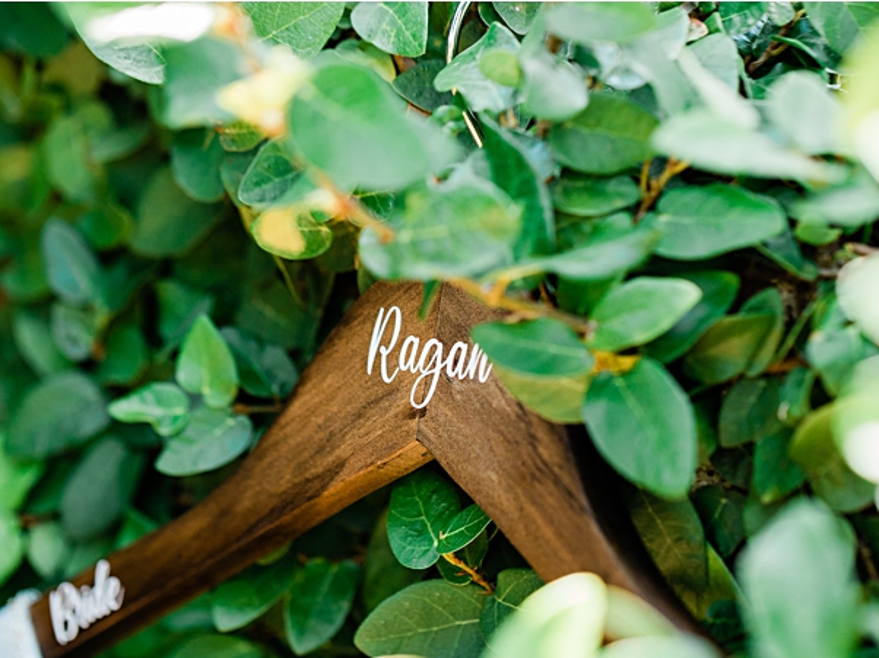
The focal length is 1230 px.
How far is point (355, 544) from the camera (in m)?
0.649
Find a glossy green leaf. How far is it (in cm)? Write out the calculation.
Location: (644, 428)
Edges: (609, 372), (684, 495)
Size in pixels = sqrt((684 - 609)^2 + (495 - 372)^2) = 144 px
True size: about 5.1 cm
Depth = focal length * true size / size in pixels = 1230 * 5.1 / 144 = 43.6 cm
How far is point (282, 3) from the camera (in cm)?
48.7
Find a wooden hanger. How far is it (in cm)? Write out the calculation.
Location: (355, 463)
Edges: (35, 603), (561, 428)
Size in pixels = sqrt((561 - 35)^2 + (603 - 428)^2) = 554 px
True size: about 24.2 cm
Depth = focal length * true size / size in pixels = 1230 * 24.2 / 554 = 53.7 cm
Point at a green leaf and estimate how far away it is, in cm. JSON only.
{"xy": [803, 600], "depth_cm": 36.6}
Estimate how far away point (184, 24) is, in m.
0.401
